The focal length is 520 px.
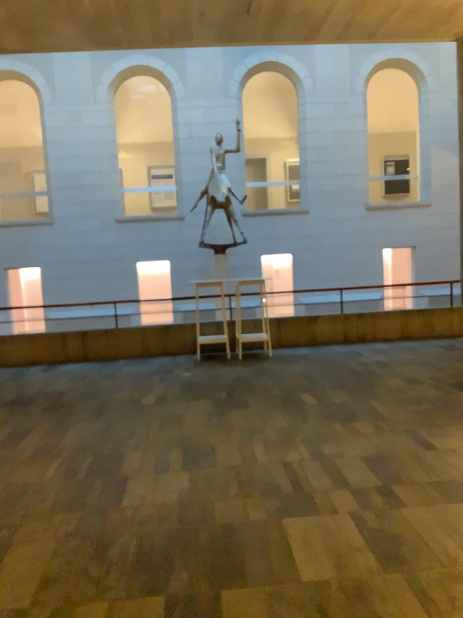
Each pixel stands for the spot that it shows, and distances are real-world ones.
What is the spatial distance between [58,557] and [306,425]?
7.98 feet

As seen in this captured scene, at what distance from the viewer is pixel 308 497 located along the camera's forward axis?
325cm

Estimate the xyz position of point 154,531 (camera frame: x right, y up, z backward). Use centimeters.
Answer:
(-43, -129, -292)

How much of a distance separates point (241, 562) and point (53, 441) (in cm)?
241

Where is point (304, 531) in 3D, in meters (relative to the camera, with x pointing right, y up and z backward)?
(0.41, -1.26, -2.85)

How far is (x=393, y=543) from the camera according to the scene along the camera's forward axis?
2.71 meters

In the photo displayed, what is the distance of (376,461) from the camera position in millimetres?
3742

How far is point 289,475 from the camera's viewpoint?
3.57 metres

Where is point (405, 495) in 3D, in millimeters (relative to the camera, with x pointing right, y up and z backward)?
(1091, -1202, -3227)

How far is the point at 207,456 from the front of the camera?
13.0ft

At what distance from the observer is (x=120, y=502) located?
129 inches

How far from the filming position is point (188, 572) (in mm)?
2551

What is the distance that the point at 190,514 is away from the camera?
10.2 feet

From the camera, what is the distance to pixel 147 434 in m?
4.49
